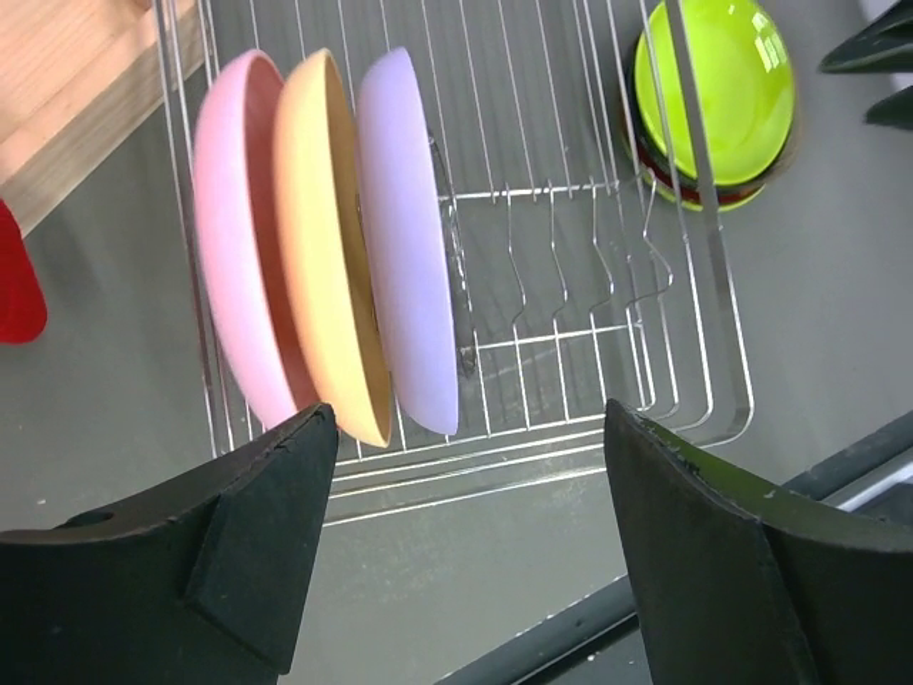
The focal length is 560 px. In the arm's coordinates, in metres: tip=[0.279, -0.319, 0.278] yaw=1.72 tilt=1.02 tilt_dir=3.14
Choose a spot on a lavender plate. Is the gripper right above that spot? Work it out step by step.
Lavender plate: at (401, 214)
Where the gripper would land: (414, 416)
Error right in the image ≈ -0.013 m
Error up in the image ≈ 0.075 m
Image right, in the arm's axes = (cos(yaw), sin(yaw)) = (cos(1.72), sin(1.72)) = (-0.149, 0.989)
Image up, in the arm's axes = (-sin(yaw), cos(yaw)) = (-0.989, -0.149)
Move = error right × image right + error up × image up = -0.013 × (-0.149, 0.989) + 0.075 × (-0.989, -0.149) = (-0.072, -0.024) m
New position = tip + move = (0.279, -0.319) + (-0.072, -0.024) = (0.207, -0.343) m
Length of the move = √((-0.072)² + (-0.024)²) = 0.076 m
Lined up (within 0.02 m)? 0.076 ≥ 0.02, so no
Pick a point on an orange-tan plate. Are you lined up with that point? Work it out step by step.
Orange-tan plate: at (324, 257)
Where the gripper would land: (414, 416)
Error right in the image ≈ -0.040 m
Error up in the image ≈ 0.057 m
Image right, in the arm's axes = (cos(yaw), sin(yaw)) = (cos(1.72), sin(1.72)) = (-0.149, 0.989)
Image up, in the arm's axes = (-sin(yaw), cos(yaw)) = (-0.989, -0.149)
Move = error right × image right + error up × image up = -0.040 × (-0.149, 0.989) + 0.057 × (-0.989, -0.149) = (-0.050, -0.048) m
New position = tip + move = (0.279, -0.319) + (-0.050, -0.048) = (0.229, -0.367) m
Length of the move = √((-0.050)² + (-0.048)²) = 0.069 m
Lined up (within 0.02 m)? 0.069 ≥ 0.02, so no
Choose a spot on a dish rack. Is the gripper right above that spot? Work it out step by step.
Dish rack: at (601, 293)
Where the gripper would land: (414, 416)
Error right in the image ≈ 0.167 m
Error up in the image ≈ 0.097 m
Image right, in the arm's axes = (cos(yaw), sin(yaw)) = (cos(1.72), sin(1.72)) = (-0.149, 0.989)
Image up, in the arm's axes = (-sin(yaw), cos(yaw)) = (-0.989, -0.149)
Move = error right × image right + error up × image up = 0.167 × (-0.149, 0.989) + 0.097 × (-0.989, -0.149) = (-0.121, 0.151) m
New position = tip + move = (0.279, -0.319) + (-0.121, 0.151) = (0.158, -0.168) m
Length of the move = √((-0.121)² + 0.151²) = 0.193 m
Lined up (within 0.02 m)? 0.193 ≥ 0.02, so no
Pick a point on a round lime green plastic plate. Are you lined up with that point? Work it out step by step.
Round lime green plastic plate: at (743, 70)
Where the gripper would land: (414, 416)
Error right in the image ≈ 0.280 m
Error up in the image ≈ 0.279 m
Image right, in the arm's axes = (cos(yaw), sin(yaw)) = (cos(1.72), sin(1.72)) = (-0.149, 0.989)
Image up, in the arm's axes = (-sin(yaw), cos(yaw)) = (-0.989, -0.149)
Move = error right × image right + error up × image up = 0.280 × (-0.149, 0.989) + 0.279 × (-0.989, -0.149) = (-0.318, 0.235) m
New position = tip + move = (0.279, -0.319) + (-0.318, 0.235) = (-0.039, -0.084) m
Length of the move = √((-0.318)² + 0.235²) = 0.395 m
Lined up (within 0.02 m)? 0.395 ≥ 0.02, so no
